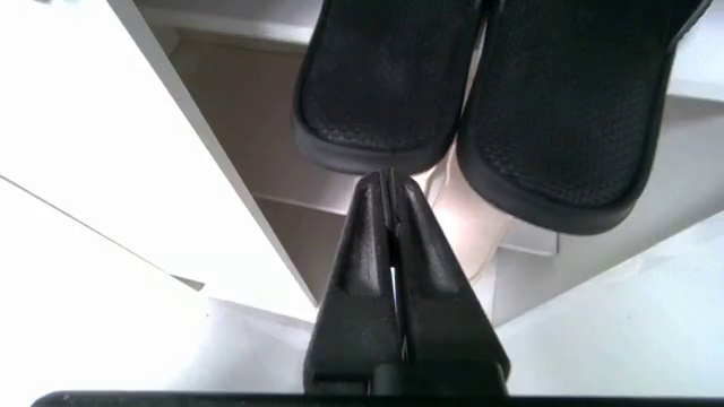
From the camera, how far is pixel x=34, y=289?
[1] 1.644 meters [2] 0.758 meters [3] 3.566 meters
[2] 0.758 meters
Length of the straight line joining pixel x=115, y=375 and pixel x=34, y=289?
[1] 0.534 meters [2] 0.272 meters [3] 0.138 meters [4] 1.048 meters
[2] 0.272 meters
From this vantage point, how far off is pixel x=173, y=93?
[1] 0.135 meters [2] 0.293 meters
[2] 0.293 meters
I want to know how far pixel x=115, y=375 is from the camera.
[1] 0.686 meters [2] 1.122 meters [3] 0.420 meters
[1] 0.686 meters
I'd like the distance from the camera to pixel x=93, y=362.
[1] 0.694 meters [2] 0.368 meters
[1] 0.694 meters
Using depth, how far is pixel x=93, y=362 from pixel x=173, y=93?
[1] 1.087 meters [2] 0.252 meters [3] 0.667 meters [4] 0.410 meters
[3] 0.667 meters
